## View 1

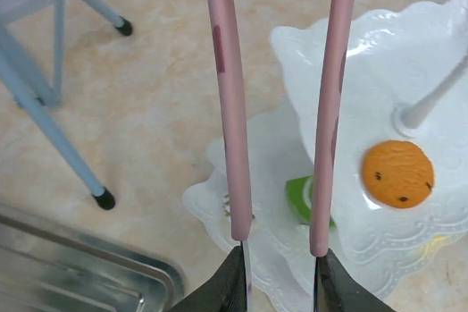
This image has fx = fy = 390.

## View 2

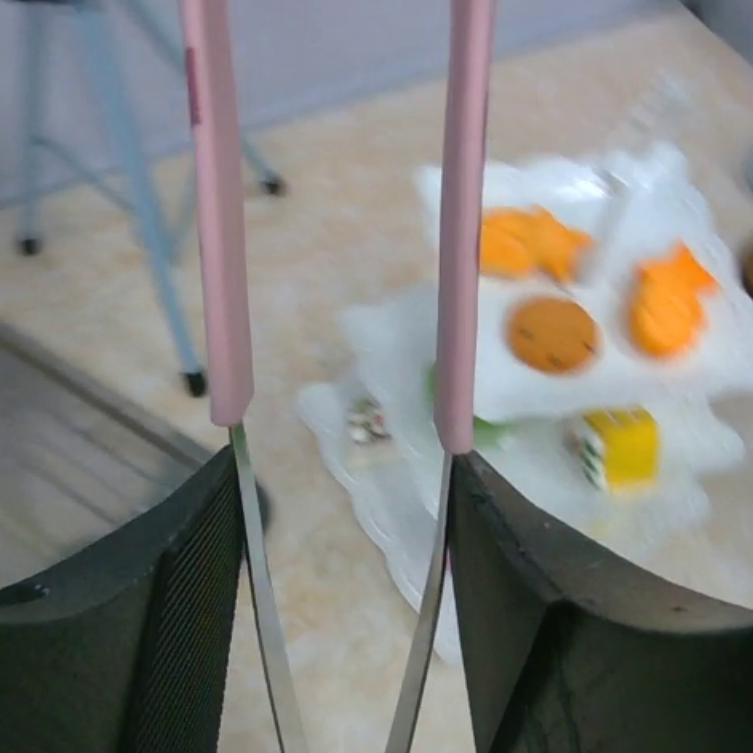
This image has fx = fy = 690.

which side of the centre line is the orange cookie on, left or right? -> right
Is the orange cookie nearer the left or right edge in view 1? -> right
